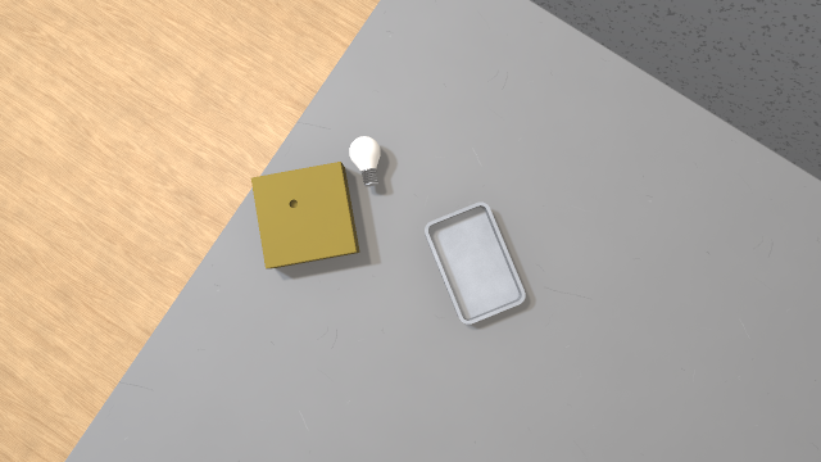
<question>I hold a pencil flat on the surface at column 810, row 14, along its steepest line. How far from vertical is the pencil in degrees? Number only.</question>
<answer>0</answer>
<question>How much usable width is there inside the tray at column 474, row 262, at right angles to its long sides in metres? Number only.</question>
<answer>0.049</answer>
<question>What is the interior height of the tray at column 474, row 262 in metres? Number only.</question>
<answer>0.010</answer>
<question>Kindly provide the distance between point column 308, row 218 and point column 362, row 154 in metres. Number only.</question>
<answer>0.064</answer>
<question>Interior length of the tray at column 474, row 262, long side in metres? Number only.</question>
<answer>0.079</answer>
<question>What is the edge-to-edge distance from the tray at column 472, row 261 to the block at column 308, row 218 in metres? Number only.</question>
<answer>0.054</answer>
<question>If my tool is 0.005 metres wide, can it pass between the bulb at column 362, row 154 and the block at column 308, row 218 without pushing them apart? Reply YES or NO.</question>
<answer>YES</answer>
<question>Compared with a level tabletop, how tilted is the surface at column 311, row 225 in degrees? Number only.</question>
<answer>0</answer>
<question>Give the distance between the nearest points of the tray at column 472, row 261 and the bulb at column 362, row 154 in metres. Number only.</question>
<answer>0.050</answer>
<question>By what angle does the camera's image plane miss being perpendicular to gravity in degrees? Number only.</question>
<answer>4</answer>
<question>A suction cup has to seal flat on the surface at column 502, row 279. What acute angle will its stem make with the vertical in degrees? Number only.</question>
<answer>0</answer>
